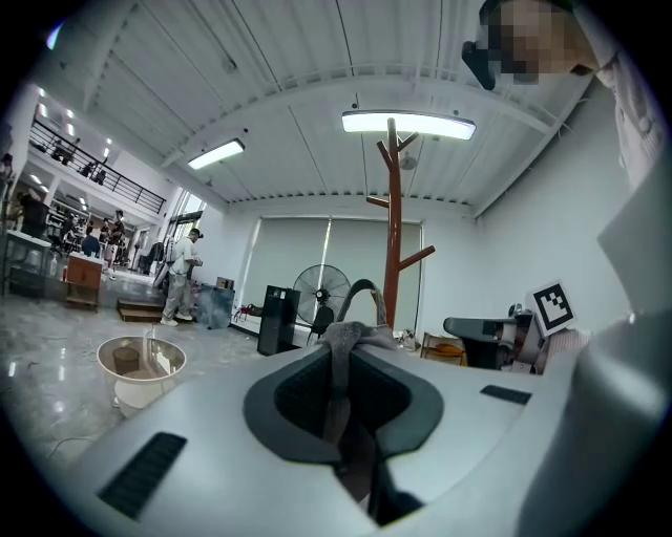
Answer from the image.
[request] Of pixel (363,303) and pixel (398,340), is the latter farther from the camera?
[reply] No
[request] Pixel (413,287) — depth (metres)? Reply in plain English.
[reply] Somewhere near 2.50 m.
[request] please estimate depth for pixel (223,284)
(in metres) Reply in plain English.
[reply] Somewhere near 2.88 m.
